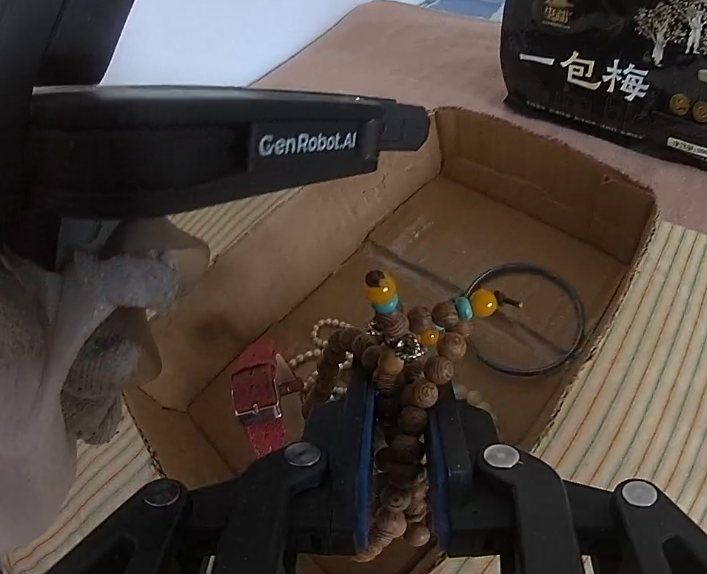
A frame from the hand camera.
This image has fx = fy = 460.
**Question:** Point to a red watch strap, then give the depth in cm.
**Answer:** [256, 393], 18.4 cm

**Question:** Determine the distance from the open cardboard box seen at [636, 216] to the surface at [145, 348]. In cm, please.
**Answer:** 24.1 cm.

